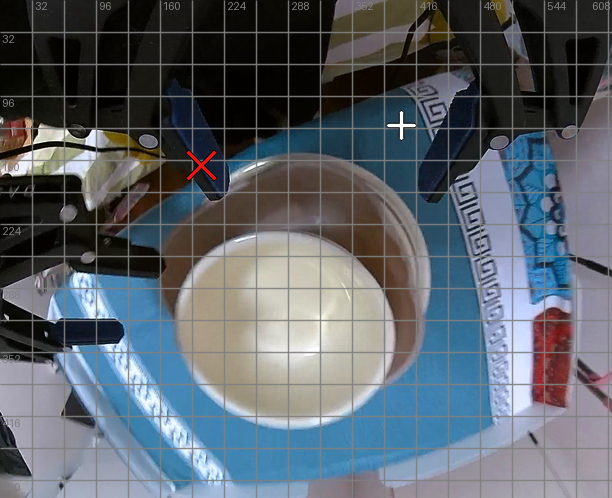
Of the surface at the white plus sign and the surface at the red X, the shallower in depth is the surface at the red X.
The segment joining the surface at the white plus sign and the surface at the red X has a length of 179 millimeters.
